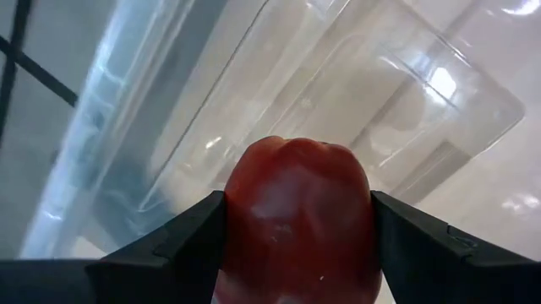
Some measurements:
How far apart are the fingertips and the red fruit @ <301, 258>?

2.7 centimeters

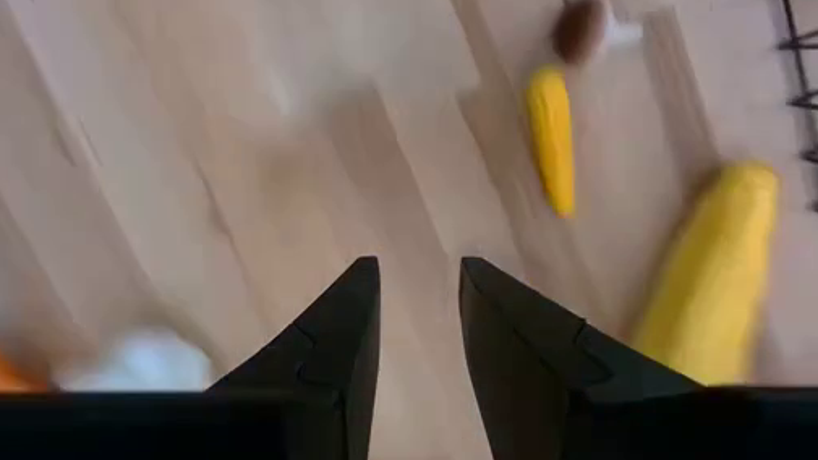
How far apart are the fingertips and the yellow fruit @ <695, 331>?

16.7 centimeters

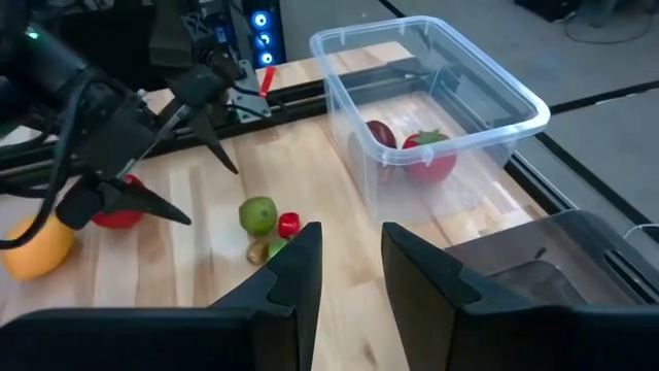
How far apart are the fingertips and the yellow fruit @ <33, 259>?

41.4 centimeters

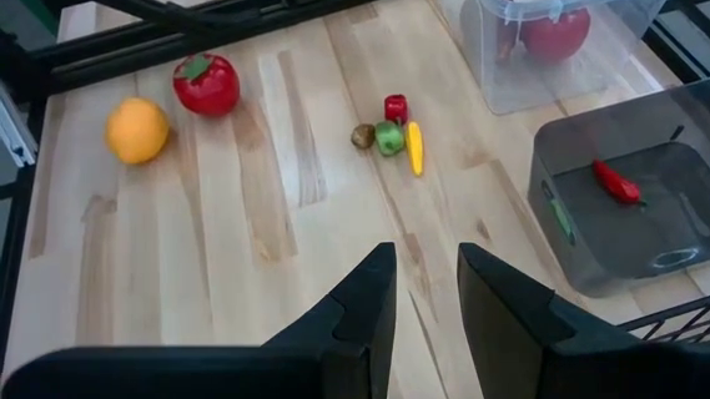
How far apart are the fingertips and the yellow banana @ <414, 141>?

31.7 centimeters

